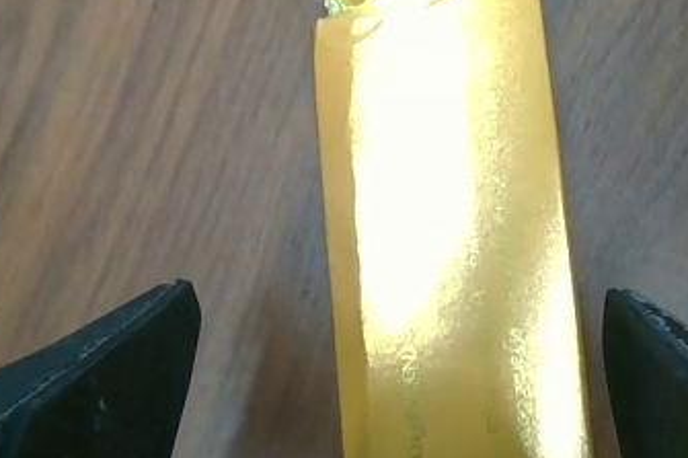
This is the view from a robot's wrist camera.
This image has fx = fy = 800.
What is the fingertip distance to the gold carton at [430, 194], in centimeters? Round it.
About 3 cm.

